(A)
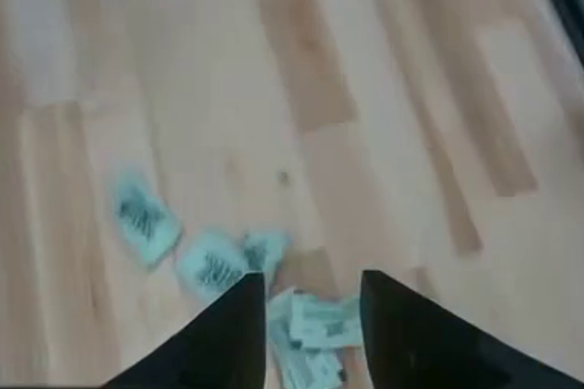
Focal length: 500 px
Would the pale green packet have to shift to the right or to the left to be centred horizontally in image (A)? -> Right
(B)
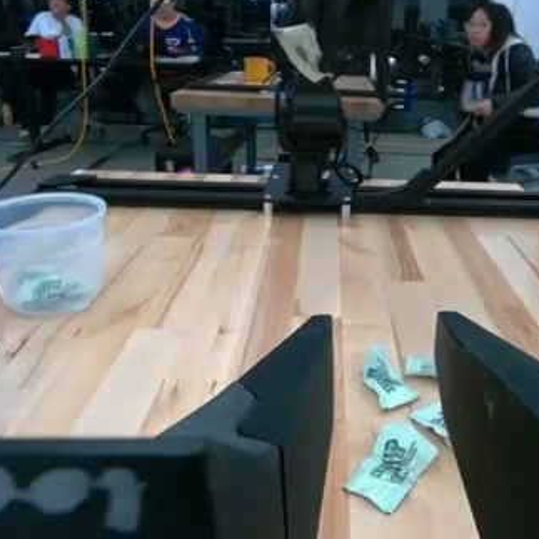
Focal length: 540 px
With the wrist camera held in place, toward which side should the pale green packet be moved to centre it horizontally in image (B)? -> Left
